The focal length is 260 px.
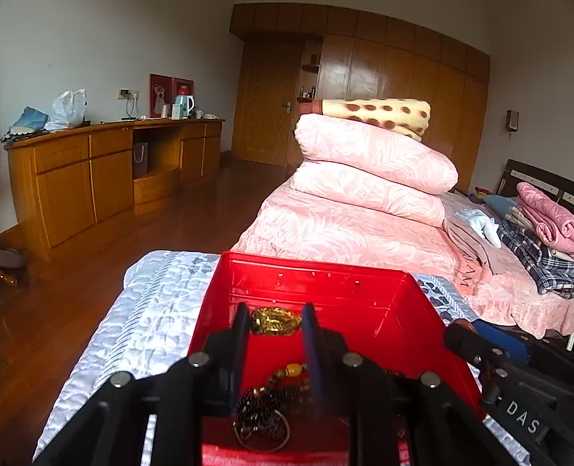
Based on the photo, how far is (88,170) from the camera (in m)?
1.137

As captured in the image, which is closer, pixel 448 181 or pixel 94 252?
pixel 448 181

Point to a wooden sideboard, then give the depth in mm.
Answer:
(105, 173), 1279 mm

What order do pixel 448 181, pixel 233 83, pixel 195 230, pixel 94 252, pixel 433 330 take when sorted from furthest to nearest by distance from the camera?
pixel 233 83, pixel 195 230, pixel 94 252, pixel 448 181, pixel 433 330

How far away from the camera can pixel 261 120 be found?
3.722 metres

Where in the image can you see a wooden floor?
[20, 330]

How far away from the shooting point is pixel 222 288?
0.915ft

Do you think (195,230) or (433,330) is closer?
(433,330)

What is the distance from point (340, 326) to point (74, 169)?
149.2 centimetres

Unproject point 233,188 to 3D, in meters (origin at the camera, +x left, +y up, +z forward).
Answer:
(0.532, 0.455, 2.556)

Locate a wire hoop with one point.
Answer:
[261,430]

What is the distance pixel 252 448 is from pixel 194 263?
0.927 feet

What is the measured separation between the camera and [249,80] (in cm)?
354.4

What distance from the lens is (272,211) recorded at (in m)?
0.823

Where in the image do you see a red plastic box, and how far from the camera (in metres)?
[385,305], 0.340 metres

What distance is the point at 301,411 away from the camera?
186mm

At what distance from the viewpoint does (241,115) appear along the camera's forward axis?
377.7 centimetres

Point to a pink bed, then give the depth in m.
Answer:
[351, 228], 0.797 m

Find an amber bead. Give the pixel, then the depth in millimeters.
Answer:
[295, 369], 226 millimeters

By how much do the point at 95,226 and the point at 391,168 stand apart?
1.610m

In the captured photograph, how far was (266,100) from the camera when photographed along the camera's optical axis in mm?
3590

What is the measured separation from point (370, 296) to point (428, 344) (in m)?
0.111

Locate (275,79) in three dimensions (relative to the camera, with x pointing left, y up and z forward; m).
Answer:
(0.154, 2.316, 3.437)
